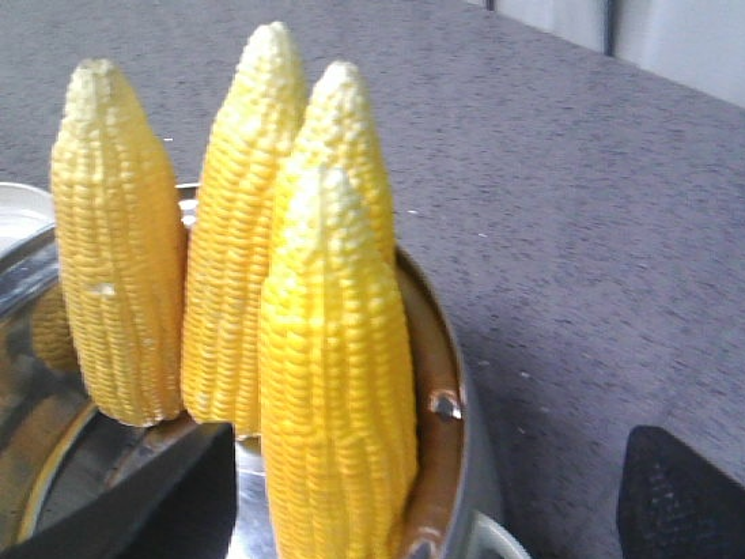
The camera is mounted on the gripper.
The gripper tips — how far from the gripped cob at x=113, y=177, in centimetres? Roughly is fine.
Answer: 17 centimeters away.
